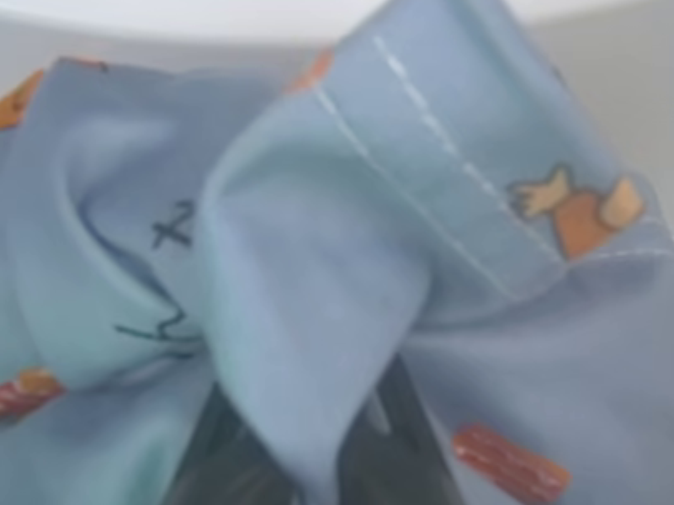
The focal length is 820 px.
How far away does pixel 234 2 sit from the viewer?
0.664 feet

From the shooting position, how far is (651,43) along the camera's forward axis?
21.1 centimetres

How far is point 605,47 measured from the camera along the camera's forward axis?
0.21 m

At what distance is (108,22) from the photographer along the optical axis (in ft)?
0.65

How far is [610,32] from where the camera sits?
206 millimetres

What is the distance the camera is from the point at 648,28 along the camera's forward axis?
8.10 inches
